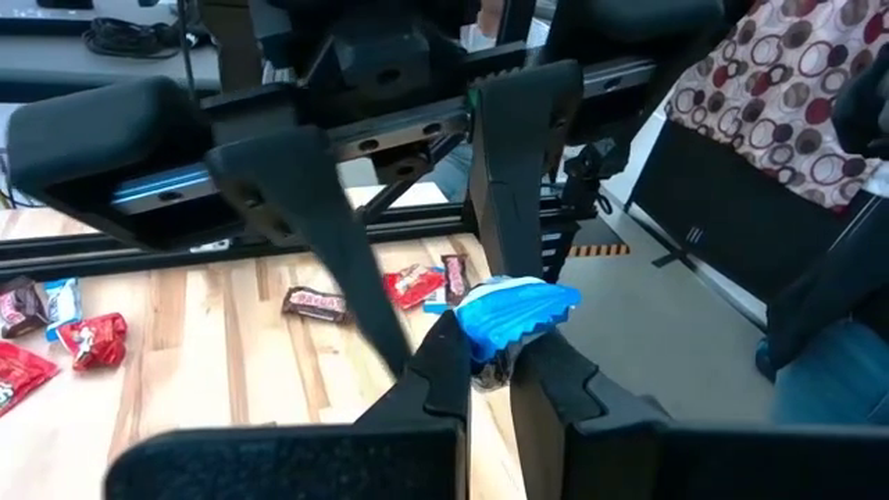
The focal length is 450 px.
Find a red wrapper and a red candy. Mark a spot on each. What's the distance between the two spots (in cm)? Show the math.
Red wrapper: pixel (93, 338), depth ≈ 48.0 cm
Red candy: pixel (409, 284), depth ≈ 64.8 cm
Gap in the image plane ≈ 33.0 cm
Depth gap = 64.8 - 48.0 = 16.8 cm
Straight-line distance = √(gap in the image plane² + depth gap²) = √(33.0² + 16.8²) = 37.0 cm
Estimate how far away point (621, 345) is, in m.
1.855
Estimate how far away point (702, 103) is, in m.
2.289
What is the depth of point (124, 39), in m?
0.913
